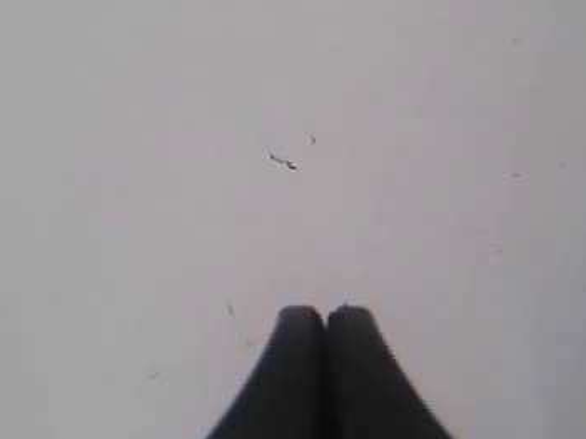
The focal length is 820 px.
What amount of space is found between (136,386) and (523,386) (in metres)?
0.14

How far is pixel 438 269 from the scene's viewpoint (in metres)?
0.31

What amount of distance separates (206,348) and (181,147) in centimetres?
9.5

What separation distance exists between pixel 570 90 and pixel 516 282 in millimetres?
97

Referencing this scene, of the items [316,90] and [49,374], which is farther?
[316,90]

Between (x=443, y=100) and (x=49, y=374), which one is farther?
(x=443, y=100)

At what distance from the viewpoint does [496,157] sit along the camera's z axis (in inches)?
13.16

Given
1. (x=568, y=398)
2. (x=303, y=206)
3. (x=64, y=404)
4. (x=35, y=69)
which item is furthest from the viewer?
(x=35, y=69)

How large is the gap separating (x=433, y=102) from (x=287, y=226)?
8.6 centimetres

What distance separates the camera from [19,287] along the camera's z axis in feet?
1.08

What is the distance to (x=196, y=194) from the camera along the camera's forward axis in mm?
342

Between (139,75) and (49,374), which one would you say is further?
(139,75)

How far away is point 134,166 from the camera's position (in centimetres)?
35.4

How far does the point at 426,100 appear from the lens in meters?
0.35

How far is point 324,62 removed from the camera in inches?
14.70

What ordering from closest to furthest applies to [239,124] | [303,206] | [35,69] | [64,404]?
[64,404], [303,206], [239,124], [35,69]

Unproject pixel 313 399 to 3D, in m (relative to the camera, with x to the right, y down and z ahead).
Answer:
(0.002, 0.019, 0.092)

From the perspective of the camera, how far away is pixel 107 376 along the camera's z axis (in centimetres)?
30.4

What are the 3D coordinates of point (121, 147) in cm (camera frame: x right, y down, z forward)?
(-7.5, -3.2, 36.1)

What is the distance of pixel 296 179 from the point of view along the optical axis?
1.115 feet

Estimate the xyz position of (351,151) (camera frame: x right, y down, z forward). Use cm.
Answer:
(2.5, -2.9, 34.4)

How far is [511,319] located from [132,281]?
14.3cm

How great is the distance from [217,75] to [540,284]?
0.563 feet
